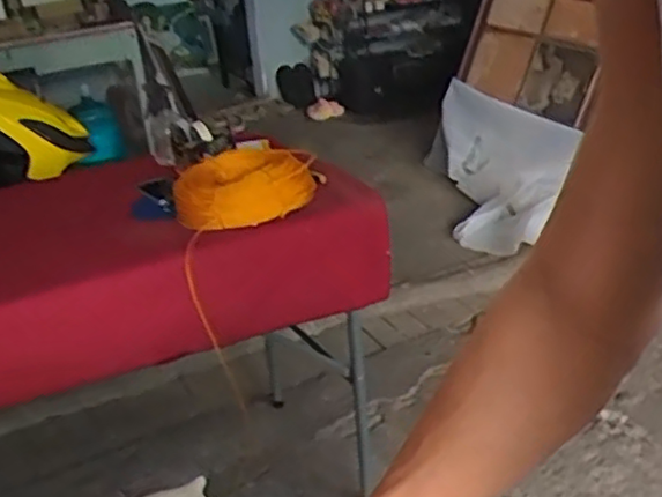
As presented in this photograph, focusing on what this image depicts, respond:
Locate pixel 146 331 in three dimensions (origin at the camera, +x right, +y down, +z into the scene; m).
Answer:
(-0.291, 0.130, 1.205)

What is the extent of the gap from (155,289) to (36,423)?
4.006ft

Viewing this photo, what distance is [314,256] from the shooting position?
1353 mm

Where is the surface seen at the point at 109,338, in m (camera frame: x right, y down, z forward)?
(-0.340, 0.137, 1.171)

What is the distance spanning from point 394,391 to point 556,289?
201.7cm

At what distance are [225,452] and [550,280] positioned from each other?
1.71 meters

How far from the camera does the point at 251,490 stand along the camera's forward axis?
5.960ft

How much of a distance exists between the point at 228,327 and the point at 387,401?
3.478ft

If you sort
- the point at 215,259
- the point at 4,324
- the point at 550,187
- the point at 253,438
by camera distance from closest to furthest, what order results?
the point at 4,324 → the point at 215,259 → the point at 253,438 → the point at 550,187

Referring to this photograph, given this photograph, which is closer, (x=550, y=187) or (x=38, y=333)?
(x=38, y=333)

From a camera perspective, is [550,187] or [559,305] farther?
[550,187]

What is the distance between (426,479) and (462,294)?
7.233 feet

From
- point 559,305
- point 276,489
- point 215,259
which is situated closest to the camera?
point 559,305

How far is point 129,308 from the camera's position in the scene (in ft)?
3.85

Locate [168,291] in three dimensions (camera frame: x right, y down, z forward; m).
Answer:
(-0.256, 0.068, 1.201)

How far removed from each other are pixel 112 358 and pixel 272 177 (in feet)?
1.28

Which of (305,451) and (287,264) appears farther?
(305,451)

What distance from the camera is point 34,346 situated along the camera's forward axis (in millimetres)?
1111

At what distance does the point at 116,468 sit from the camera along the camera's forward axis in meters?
1.99

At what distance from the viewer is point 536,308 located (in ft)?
1.29

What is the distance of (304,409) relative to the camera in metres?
2.15

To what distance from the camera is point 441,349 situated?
7.993 feet

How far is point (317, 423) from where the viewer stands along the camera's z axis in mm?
2087
